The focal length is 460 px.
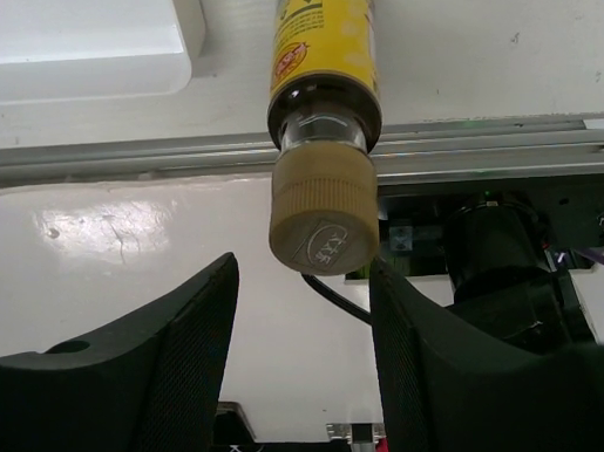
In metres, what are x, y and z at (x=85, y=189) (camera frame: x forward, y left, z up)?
(0.318, 0.148, 0.025)

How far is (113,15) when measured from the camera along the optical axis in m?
0.22

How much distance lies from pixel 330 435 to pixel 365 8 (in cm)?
67.7

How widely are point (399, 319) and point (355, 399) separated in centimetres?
55.4

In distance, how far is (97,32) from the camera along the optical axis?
22.9 cm

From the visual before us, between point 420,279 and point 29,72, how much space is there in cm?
30.9

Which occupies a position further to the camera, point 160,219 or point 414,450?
point 160,219

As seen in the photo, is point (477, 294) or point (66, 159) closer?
point (477, 294)

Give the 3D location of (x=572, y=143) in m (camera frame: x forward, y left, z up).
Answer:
(0.284, -0.174, 0.053)

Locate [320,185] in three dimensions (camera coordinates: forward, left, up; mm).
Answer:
(114, -5, 10)

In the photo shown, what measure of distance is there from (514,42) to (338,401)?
1.658 ft

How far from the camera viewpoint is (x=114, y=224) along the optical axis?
0.34 metres

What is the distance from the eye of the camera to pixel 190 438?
0.321 feet

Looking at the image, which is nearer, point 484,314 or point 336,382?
point 484,314

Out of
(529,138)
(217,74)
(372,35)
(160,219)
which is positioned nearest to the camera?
(372,35)

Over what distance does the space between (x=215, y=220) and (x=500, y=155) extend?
200 millimetres

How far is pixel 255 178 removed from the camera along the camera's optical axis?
30.3cm

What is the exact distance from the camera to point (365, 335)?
0.46 metres

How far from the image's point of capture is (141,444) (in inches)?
2.85

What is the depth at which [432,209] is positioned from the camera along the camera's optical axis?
1.042 ft

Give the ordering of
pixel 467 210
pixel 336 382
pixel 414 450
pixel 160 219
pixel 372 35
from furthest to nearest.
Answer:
pixel 336 382
pixel 160 219
pixel 467 210
pixel 372 35
pixel 414 450

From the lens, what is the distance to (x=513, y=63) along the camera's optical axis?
235mm

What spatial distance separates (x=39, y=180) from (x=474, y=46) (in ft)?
0.95
